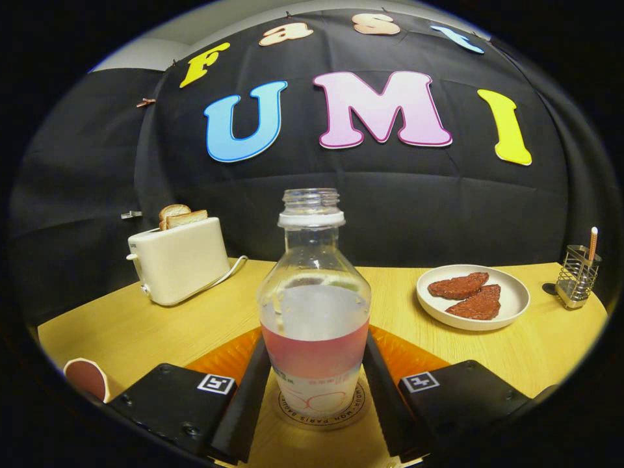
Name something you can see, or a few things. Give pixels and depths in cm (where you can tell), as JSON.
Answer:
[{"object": "round printed coaster", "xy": [355, 412]}, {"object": "orange mat", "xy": [411, 354], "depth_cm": 8.7}, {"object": "paper cup", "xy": [87, 378]}, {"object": "cream toaster", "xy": [181, 260], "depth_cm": 36.3}, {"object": "wire holder", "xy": [577, 276]}, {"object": "white plate", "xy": [512, 296]}]

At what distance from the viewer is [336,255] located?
0.319 feet

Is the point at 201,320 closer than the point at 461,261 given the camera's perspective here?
Yes

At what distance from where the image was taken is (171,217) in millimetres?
377

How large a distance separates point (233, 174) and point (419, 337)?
24.67 inches

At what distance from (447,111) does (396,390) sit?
1.943 ft

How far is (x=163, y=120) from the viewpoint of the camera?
66.5 cm

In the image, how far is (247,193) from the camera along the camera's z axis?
0.578m

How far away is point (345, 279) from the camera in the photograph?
91 millimetres

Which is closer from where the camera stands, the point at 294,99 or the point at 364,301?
the point at 364,301

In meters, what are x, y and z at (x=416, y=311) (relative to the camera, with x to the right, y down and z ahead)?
(0.130, 0.110, 0.227)

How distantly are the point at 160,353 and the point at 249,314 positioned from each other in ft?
0.557

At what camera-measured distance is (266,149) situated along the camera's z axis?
0.528 meters

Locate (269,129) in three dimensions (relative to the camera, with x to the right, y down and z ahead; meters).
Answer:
(-0.118, -0.330, 0.511)

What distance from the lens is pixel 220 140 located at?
573 mm

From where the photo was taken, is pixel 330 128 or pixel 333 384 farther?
pixel 330 128

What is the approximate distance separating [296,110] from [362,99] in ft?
0.569

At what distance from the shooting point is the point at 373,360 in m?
0.089
